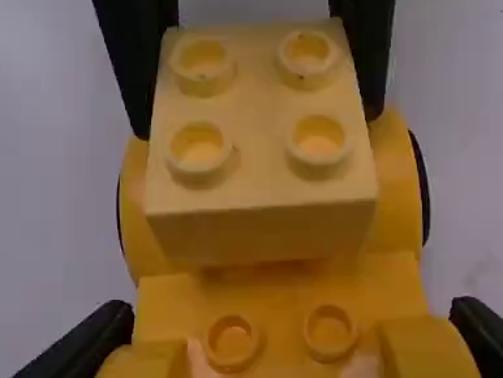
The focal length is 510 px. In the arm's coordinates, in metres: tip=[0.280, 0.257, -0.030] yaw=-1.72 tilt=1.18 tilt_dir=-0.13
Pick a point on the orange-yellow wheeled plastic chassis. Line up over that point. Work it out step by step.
Orange-yellow wheeled plastic chassis: pixel (282, 284)
Going straight down, the gripper lands at: (297, 329)
Offset right in the picture ≈ -0.002 m
Offset up in the picture ≈ 0.004 m
Picture right, in the arm's axes = (cos(yaw), sin(yaw)) = (cos(-1.72), sin(-1.72)) = (-0.149, -0.989)
Picture up, in the arm's axes = (-sin(yaw), cos(yaw)) = (0.989, -0.149)
Move = offset right × picture right + offset up × picture up = -0.002 × (-0.149, -0.989) + 0.004 × (0.989, -0.149) = (0.004, 0.001) m
New position = tip + move = (0.280, 0.257) + (0.004, 0.001) = (0.284, 0.258) m
Distance to move = √(0.004² + 0.001²) = 0.004 m
Lined up already (within 0.02 m)? 0.004 < 0.02, so yes
